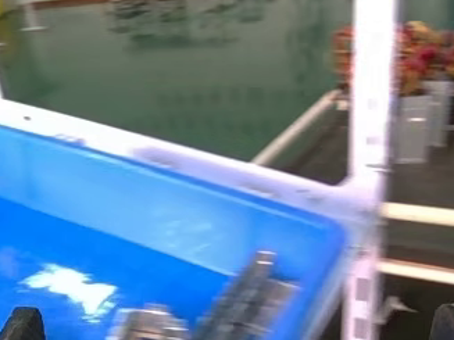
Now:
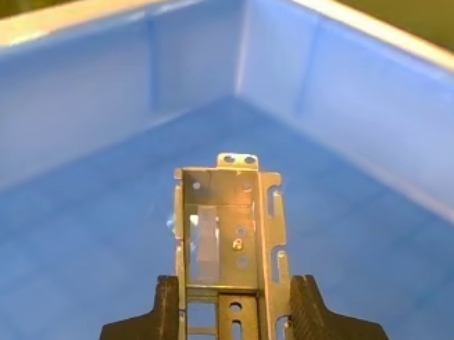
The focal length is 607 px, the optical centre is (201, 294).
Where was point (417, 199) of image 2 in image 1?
[115, 235]
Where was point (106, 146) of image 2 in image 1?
out of view
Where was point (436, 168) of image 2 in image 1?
[117, 213]
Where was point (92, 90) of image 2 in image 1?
out of view
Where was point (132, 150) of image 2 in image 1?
out of view
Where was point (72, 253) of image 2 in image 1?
out of view
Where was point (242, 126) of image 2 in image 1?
out of view
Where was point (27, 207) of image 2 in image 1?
out of view
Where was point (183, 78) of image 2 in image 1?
out of view
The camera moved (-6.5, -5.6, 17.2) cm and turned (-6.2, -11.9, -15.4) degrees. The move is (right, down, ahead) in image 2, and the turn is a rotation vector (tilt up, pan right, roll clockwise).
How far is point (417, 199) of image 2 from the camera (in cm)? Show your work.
Match in image 1: (115, 235)
Lens distortion: small
Without the rotation = (115, 235) rotated by (6.2, 11.9, 15.4) degrees = (268, 165)
Parallax in x = 268 - 417 = -149 px
Pixels from centre = 268 - 201 = 67 px
Depth = (focal length * move right - pixels from centre * move ahead) / parallax = (607 * (-6.5) - 67 * 17.2) / (-149) = (-3945.5 - 1152.4) / (-149) = -5097.9 / (-149) = 34.2 cm
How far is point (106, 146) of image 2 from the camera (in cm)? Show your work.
Match in image 1: out of view, so can't triangulate
Depth by eye ~ 35.3 cm
